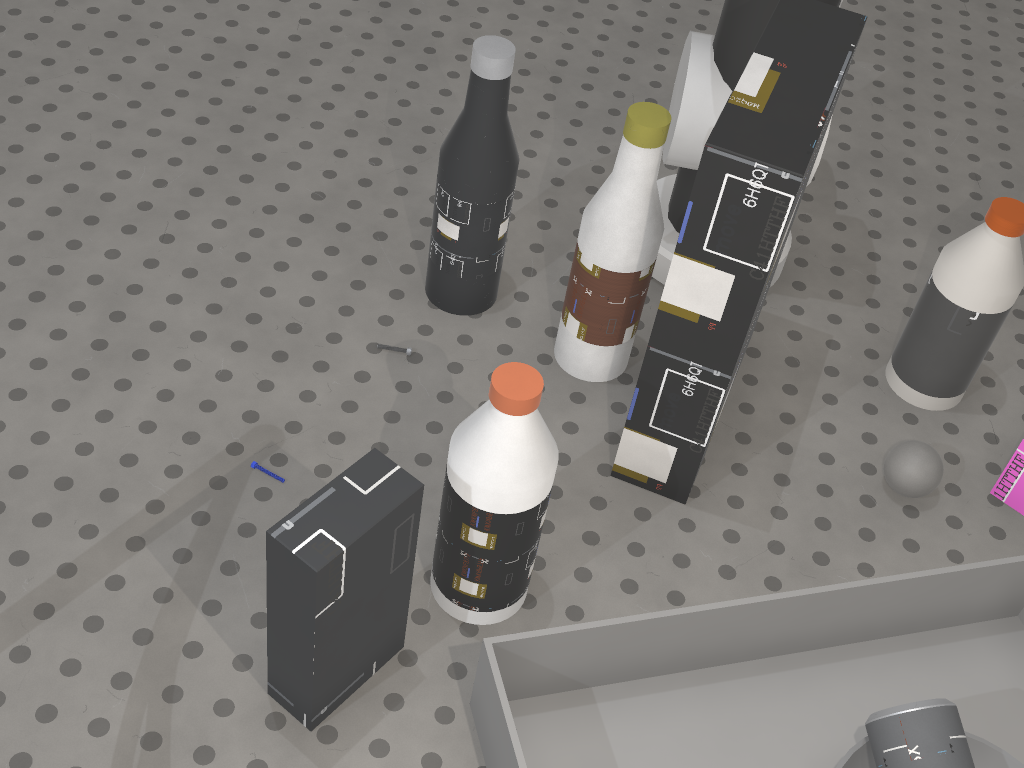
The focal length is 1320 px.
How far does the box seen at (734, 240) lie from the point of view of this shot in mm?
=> 789mm
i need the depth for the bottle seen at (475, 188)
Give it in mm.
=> 972mm
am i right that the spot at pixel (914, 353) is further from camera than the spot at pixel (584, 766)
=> Yep
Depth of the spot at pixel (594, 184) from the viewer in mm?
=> 1208mm
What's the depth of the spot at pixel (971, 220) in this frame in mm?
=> 1245mm
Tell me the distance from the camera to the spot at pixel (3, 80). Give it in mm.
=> 1202mm
